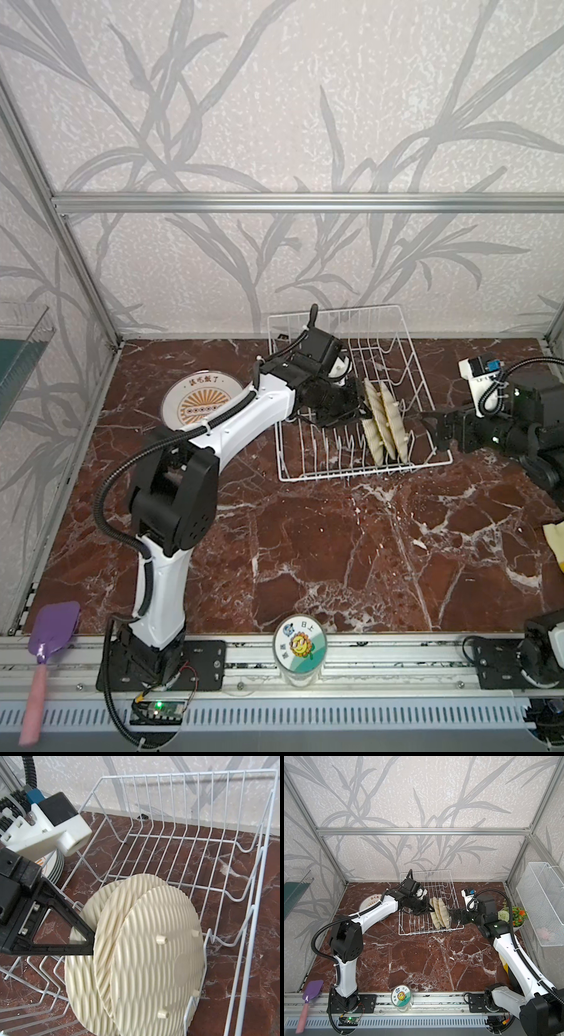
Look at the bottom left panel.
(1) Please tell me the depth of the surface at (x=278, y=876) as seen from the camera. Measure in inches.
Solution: 15.4
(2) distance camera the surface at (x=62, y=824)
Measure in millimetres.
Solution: 231
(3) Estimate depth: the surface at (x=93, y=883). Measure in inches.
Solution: 19.8
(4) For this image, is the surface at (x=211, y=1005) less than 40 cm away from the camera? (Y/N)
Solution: Y
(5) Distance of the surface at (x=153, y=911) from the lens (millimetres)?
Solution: 237
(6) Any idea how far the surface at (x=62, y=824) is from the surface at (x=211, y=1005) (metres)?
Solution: 0.277
